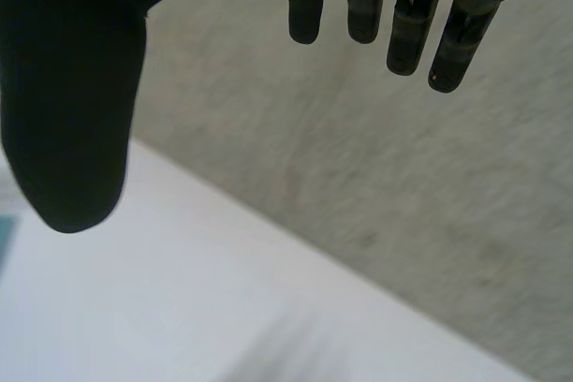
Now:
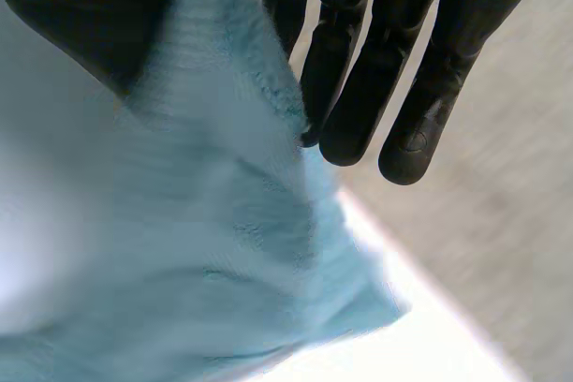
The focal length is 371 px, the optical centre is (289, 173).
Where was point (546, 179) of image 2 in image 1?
[533, 209]
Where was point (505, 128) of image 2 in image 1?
[483, 176]
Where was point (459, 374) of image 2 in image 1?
out of view
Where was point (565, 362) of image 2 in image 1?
out of view
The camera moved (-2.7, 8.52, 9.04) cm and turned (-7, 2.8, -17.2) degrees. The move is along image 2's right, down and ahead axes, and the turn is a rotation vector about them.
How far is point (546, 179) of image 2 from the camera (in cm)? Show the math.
In image 1: (533, 209)
Lens distortion: small
Corrected for the turn = (533, 209) rotated by (7, -2.8, 17.2) degrees = (491, 229)
Parallax in x = 491 − 546 = -55 px
Pixels from centre = 491 − 289 = 202 px
Depth = (focal length × move right − pixels from centre × move ahead) ÷ parallax = (371 × (-2.7) − 202 × 9.04) ÷ (-55) = (-1001.7 − 1826.08) ÷ (-55) = -2827.78 ÷ (-55) = 51.4 cm
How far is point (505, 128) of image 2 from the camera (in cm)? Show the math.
In image 1: (483, 176)
Lens distortion: small
Corrected for the turn = (483, 176) rotated by (7, -2.8, 17.2) degrees = (458, 185)
Parallax in y = 185 − 128 = 57 px
Pixels from centre = 185 − 173 = 12 px
Depth = (focal length × move down − pixels from centre × move ahead) ÷ parallax = (371 × 8.52 − 12 × 9.04) ÷ 57 = (3160.92 − 108.48) ÷ 57 = 3052.44 ÷ 57 = 53.6 cm
